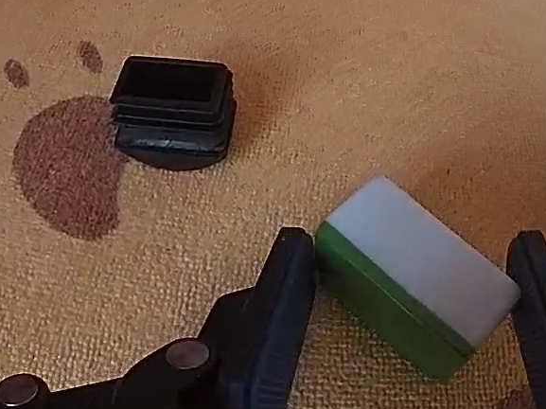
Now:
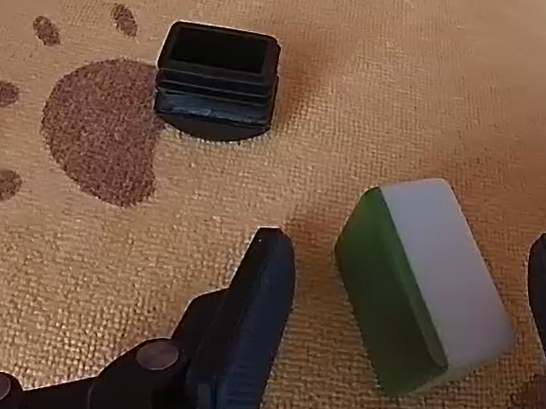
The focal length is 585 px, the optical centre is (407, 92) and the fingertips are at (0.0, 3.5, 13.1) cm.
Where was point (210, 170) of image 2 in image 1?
[172, 200]
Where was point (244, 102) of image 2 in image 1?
[198, 131]
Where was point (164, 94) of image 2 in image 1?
[122, 128]
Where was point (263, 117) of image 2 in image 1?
[219, 144]
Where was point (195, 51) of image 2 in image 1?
[146, 85]
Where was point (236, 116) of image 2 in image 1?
[192, 145]
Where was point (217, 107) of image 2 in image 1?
[173, 138]
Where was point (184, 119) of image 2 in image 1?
[143, 152]
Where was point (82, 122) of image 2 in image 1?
[50, 160]
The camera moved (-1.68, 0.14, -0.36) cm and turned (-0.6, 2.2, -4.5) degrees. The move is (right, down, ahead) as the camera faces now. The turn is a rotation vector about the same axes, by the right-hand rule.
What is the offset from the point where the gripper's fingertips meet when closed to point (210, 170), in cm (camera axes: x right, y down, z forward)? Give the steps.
Match in image 1: (172, 200)
Lens distortion: too large to triangulate
Depth by eye ≈ 13.5 cm
Right of the camera ≈ -4.8 cm
Down from the camera ≈ 1.9 cm
Offset = (right, down, depth) - fingertips = (-4.8, 1.9, 13.5) - (0.0, 3.5, 13.1) = (-4.8, -1.6, 0.4) cm
Is that point where the fingertips would close? maybe
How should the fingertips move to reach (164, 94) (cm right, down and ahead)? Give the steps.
Match in image 1: (122, 128)
Lens distortion: too large to triangulate
Depth by eye ≈ 13.0 cm
Right of the camera ≈ -5.8 cm
Down from the camera ≈ 0.0 cm
Offset = (right, down, depth) - fingertips = (-5.8, 0.0, 13.0) - (0.0, 3.5, 13.1) = (-5.8, -3.5, -0.1) cm
Is that point where the fingertips would close? no
